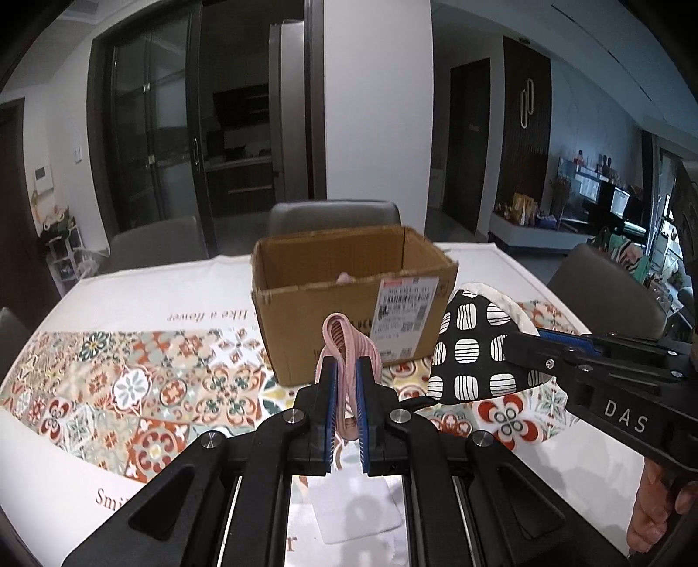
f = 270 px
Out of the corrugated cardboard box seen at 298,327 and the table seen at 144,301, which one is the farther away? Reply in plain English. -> Of the corrugated cardboard box seen at 298,327 and the table seen at 144,301, the one farther from the camera is the table.
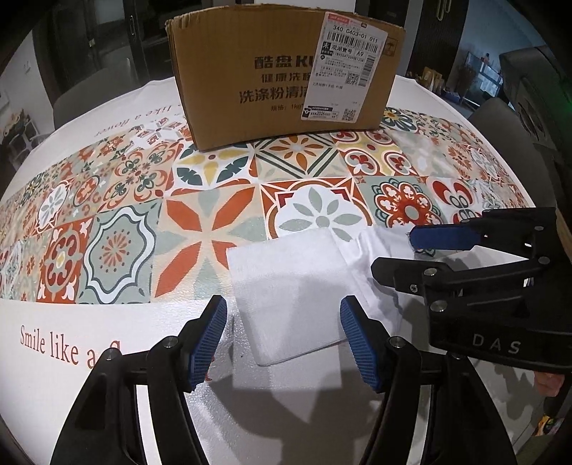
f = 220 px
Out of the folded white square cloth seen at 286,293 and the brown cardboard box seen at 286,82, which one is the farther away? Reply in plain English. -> Of the folded white square cloth seen at 286,293 and the brown cardboard box seen at 286,82, the one farther from the camera is the brown cardboard box.
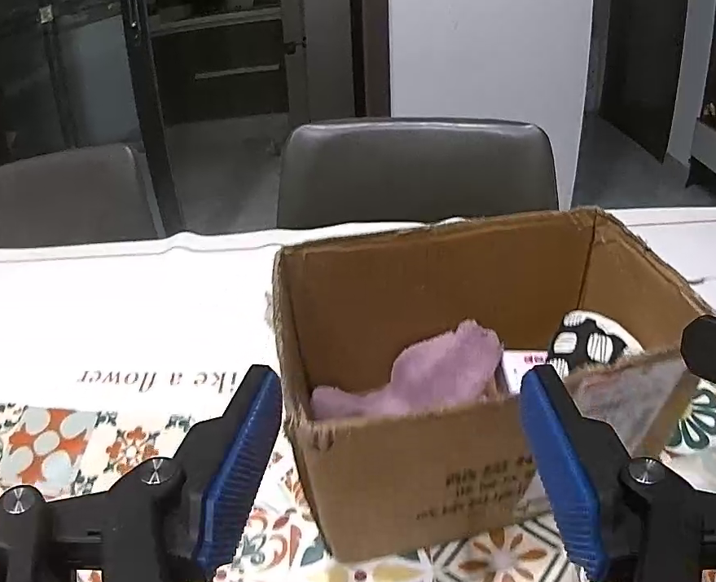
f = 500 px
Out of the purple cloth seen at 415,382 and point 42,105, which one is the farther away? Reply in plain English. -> Of the purple cloth seen at 415,382 and point 42,105, the one farther from the camera is point 42,105.
